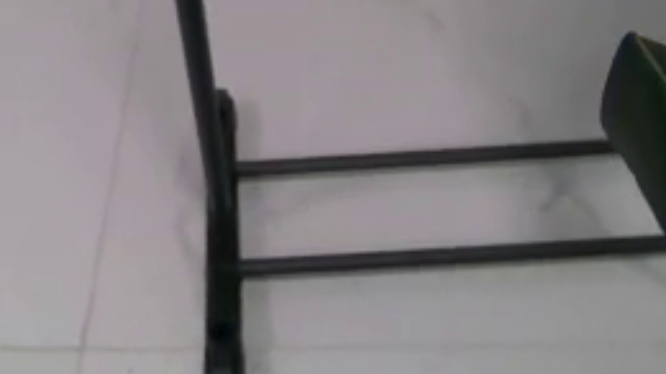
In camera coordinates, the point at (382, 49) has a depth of 120 cm.
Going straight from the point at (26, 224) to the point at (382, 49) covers 55 cm.
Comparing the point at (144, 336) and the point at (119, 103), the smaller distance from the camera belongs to the point at (144, 336).
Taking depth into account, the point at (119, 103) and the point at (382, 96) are 36 cm apart.
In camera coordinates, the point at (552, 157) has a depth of 107 cm.
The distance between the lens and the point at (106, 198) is 101 cm.
